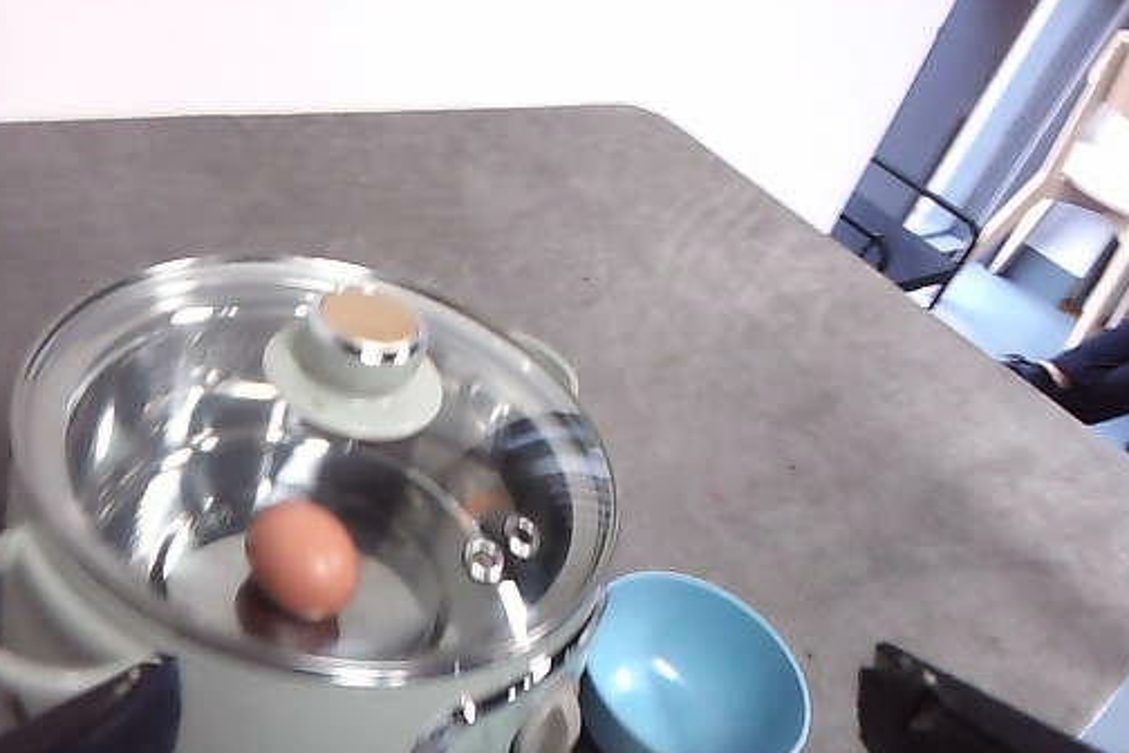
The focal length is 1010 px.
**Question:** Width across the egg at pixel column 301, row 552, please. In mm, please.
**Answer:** approx. 53 millimeters

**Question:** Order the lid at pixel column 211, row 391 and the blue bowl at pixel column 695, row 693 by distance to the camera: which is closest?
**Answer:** the lid

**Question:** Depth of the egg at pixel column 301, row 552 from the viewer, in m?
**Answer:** approx. 0.431 meters

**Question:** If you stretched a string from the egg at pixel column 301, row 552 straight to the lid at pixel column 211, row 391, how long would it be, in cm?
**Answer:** approx. 8.9 centimeters

